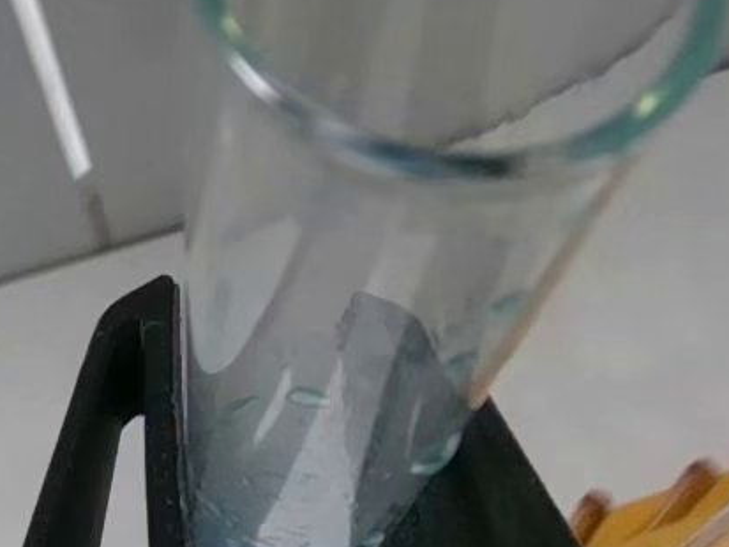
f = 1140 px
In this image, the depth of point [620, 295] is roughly 43.2 cm.
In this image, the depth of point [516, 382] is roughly 41.3 cm.
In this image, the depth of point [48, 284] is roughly 43.5 cm.
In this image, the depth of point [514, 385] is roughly 41.2 cm.
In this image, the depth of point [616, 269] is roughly 43.9 cm.
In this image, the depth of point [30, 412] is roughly 40.6 cm.
